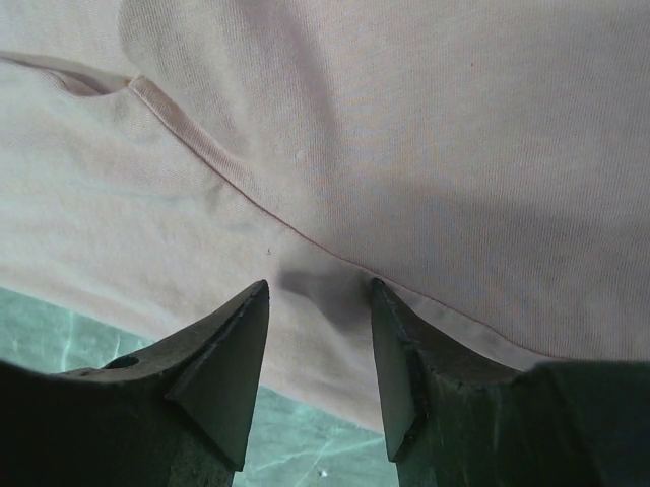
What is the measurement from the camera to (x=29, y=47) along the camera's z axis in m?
0.142

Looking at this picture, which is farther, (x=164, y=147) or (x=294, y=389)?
(x=294, y=389)

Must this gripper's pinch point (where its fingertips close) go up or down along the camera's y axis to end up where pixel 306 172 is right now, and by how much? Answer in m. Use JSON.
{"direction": "up", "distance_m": 0.041}

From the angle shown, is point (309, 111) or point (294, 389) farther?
point (294, 389)

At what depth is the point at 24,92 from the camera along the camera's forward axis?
0.149 m

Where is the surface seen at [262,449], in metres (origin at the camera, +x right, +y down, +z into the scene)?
(-0.040, 0.117, 0.223)

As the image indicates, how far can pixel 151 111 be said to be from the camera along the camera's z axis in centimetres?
13.8

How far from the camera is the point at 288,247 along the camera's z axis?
14.8 centimetres

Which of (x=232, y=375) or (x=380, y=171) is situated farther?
(x=380, y=171)

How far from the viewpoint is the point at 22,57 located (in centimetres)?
14.5

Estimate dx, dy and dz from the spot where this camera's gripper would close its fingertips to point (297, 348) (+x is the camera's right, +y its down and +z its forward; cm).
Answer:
(-1.0, 2.8, 2.3)

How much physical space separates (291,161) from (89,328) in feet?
0.544

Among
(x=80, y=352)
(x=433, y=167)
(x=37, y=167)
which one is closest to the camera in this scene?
(x=433, y=167)

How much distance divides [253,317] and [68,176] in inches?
4.27

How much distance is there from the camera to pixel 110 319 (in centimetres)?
20.4

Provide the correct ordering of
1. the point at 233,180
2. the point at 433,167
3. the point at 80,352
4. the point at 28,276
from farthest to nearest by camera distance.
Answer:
the point at 80,352, the point at 28,276, the point at 233,180, the point at 433,167

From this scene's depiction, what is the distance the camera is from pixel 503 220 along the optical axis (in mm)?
119

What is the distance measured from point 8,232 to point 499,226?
0.220 meters

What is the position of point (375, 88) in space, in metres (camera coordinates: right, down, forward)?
(0.012, -0.043, 0.112)

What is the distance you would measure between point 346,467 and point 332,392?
0.057 metres

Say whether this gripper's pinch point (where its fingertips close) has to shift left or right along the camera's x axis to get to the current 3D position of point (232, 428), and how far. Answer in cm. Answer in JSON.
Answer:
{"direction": "left", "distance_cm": 2.0}

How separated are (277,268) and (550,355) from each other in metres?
0.102

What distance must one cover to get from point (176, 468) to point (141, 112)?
0.116 m

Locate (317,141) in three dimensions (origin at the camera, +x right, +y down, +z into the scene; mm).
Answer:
(-5, -31, 124)

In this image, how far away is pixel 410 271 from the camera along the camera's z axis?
137 millimetres

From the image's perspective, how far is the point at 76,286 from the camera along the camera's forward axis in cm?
19.8

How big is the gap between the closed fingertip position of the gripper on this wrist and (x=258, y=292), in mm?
28
